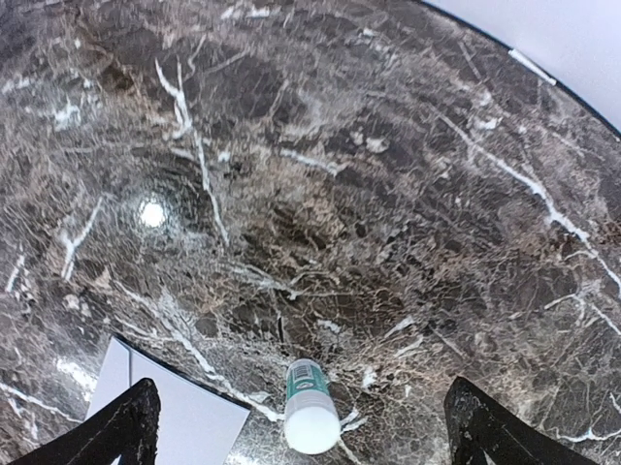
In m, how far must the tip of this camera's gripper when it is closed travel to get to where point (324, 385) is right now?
0.075

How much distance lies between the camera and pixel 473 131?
0.238 meters

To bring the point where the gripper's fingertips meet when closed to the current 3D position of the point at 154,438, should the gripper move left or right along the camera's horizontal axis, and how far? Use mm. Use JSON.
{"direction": "left", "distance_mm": 48}

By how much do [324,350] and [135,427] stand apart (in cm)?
14.9

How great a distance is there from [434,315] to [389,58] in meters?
0.206

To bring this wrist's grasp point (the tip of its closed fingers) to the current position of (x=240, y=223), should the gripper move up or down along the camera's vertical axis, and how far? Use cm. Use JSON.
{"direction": "up", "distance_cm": 5.8}

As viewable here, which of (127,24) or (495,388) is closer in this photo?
(495,388)

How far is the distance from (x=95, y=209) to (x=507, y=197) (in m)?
0.321

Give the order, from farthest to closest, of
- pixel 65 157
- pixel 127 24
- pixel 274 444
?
1. pixel 127 24
2. pixel 65 157
3. pixel 274 444

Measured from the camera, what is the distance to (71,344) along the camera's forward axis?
0.663 feet

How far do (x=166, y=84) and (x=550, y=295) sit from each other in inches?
14.17

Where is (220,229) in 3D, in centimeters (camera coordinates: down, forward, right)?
(-0.3, 21.9, -5.4)

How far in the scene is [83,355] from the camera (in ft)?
0.661

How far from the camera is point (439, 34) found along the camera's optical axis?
0.827 ft

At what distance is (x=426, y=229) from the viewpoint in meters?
0.224

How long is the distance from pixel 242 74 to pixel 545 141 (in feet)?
0.898

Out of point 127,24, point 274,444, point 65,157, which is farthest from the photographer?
point 127,24

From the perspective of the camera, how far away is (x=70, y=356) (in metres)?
0.200

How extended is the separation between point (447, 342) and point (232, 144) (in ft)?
0.685

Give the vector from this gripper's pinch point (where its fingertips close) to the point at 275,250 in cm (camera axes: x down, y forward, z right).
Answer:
(-4.1, 12.5, -1.8)

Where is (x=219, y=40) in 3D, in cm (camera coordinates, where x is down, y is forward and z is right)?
(-16.2, 24.2, -6.8)

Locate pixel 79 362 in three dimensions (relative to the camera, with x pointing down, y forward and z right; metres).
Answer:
(0.098, 0.200, -0.168)

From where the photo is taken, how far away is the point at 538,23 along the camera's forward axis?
0.227 meters

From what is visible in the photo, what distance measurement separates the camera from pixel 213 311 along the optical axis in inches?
8.31

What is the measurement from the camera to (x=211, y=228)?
0.718ft

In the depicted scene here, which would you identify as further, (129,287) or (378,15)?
(378,15)

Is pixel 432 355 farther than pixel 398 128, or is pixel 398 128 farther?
pixel 398 128
